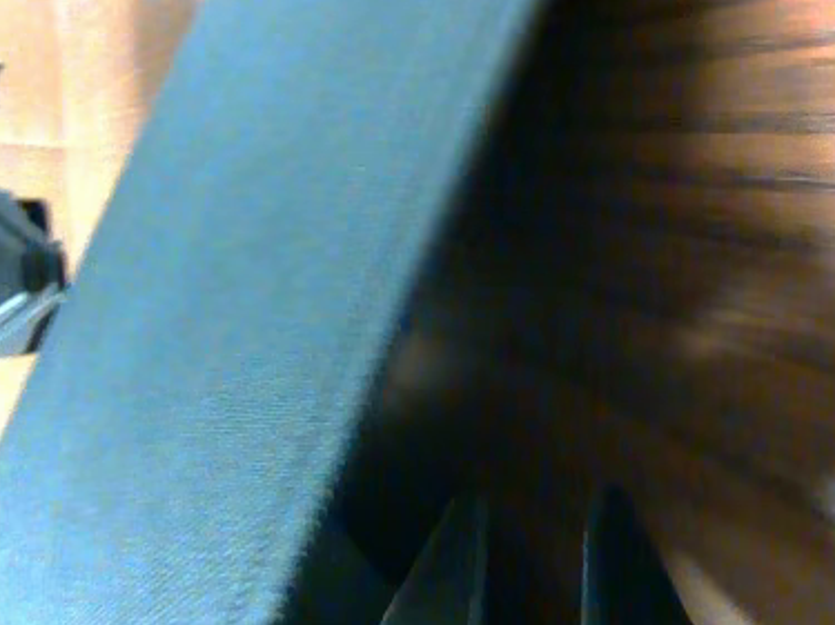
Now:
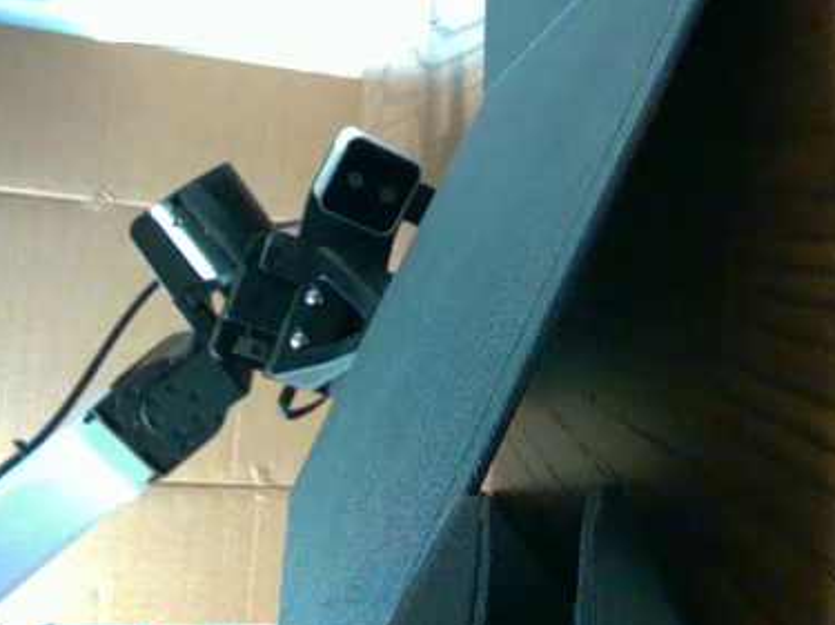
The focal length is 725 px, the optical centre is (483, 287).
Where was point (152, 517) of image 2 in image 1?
out of view
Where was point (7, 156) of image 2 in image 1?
out of view
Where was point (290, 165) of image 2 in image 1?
out of view
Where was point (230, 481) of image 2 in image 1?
out of view
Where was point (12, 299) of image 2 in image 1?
out of view
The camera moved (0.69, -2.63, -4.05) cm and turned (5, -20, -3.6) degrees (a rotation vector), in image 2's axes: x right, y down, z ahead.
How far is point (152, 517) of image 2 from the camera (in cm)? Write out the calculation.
Match in image 1: out of view, so can't triangulate
Estimated depth ≈ 101.1 cm
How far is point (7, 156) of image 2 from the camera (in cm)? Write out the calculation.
Match in image 1: out of view, so can't triangulate
Estimated depth ≈ 94.4 cm
